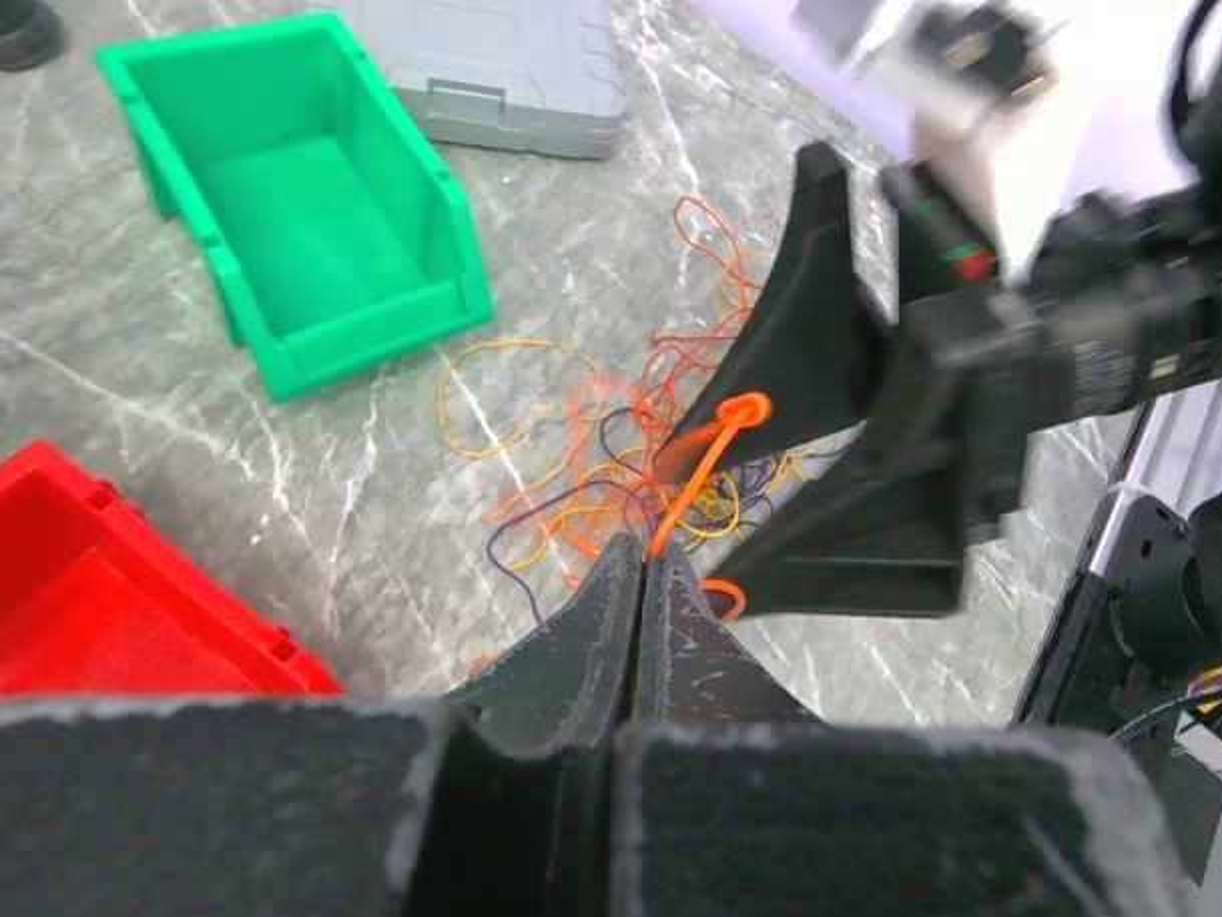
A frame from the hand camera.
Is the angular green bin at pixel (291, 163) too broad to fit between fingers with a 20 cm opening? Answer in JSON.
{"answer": false}
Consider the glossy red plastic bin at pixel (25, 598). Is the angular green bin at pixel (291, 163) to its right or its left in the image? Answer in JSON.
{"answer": "right"}
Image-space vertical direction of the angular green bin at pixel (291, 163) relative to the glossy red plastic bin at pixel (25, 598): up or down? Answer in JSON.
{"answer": "up"}
